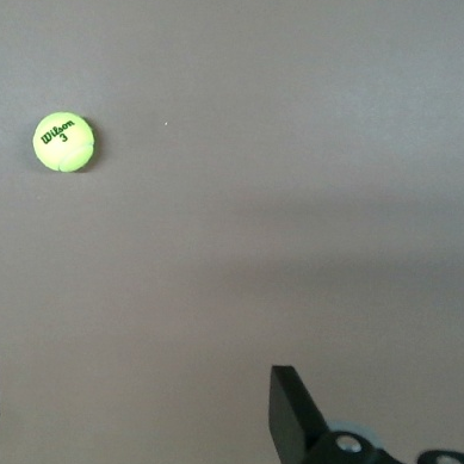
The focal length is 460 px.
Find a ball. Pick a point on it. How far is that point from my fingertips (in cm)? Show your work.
Where the fingertips would meet: pixel (134, 391), depth ~ 16.4 cm
Ball: pixel (63, 142), depth ~ 51.0 cm
Forward = object depth - fingertip depth = 51.0 - 16.4 = 34.6 cm
Right of the fingertips ~ -10.0 cm
Down from the fingertips ~ -14.3 cm
Total distance = sqrt(forward**2 + right**2 + down**2) = sqrt(34.6**2 + (-10.0)**2 + (-14.3)**2) = 38.8 cm
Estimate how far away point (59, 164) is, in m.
0.525
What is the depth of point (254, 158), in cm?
57.6
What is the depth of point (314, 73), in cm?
56.3
